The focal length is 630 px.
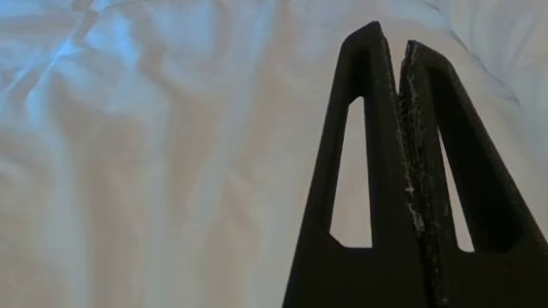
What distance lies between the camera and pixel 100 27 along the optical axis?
3.634 feet

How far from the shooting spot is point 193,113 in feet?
2.263

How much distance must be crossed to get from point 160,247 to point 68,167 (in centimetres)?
16.5

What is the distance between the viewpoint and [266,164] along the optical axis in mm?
549

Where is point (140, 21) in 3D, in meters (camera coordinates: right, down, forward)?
(-0.224, -0.227, 1.091)

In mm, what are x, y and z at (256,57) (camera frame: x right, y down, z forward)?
(-20, -128, 834)

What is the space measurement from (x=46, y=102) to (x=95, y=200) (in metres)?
0.294

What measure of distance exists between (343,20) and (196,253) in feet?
1.789

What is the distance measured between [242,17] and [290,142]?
511 mm

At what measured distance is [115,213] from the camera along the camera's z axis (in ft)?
1.718

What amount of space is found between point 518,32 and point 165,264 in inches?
16.83

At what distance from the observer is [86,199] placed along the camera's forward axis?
0.544m

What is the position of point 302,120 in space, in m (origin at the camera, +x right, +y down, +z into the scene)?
(0.030, -0.033, 0.621)

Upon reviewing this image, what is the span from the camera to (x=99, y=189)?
0.558 meters

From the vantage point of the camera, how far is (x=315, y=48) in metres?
0.834

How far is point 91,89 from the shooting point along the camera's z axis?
0.816 meters

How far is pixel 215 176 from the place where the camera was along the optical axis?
0.547 meters
